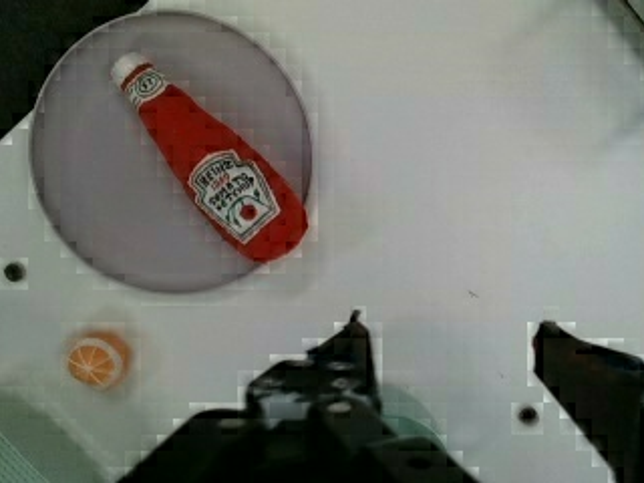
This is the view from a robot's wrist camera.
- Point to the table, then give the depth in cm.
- (x=504, y=151), 54.7 centimetres
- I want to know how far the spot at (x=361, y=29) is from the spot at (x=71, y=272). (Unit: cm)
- about 33.7 centimetres
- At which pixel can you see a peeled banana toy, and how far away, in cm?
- I don't see the peeled banana toy anywhere in the frame.
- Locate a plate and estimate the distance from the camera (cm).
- (x=81, y=190), 55.5 centimetres
